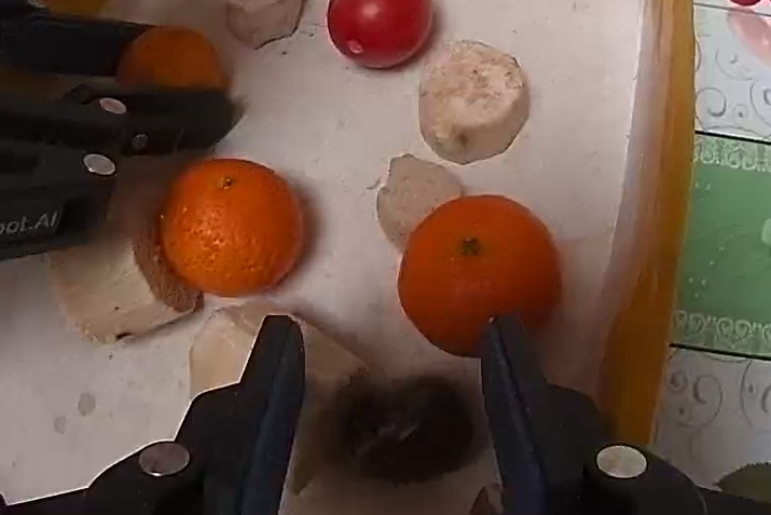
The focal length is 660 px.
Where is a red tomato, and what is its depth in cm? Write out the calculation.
Position in the image: (382, 5)
Endpoints: (327, 14), (431, 14)
Apparent span = 431 − 327 = 104 px
Physical span ≈ 2.9 cm
Depth = focal length × physical span / apparent span = 660 × 2.9 / 104 = 18.4 cm
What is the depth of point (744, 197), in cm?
15.5
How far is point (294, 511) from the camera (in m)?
0.14
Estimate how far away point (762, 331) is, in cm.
13.7
